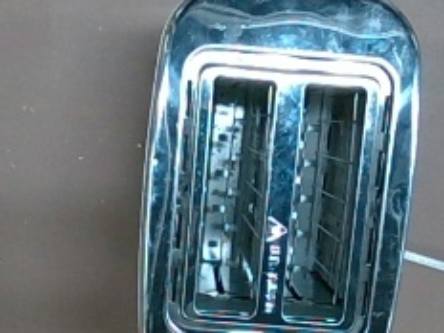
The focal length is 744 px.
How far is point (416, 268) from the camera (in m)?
0.615
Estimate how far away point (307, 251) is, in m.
0.541
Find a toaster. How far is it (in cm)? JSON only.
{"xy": [282, 213], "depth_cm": 42.8}
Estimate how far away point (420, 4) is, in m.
0.587
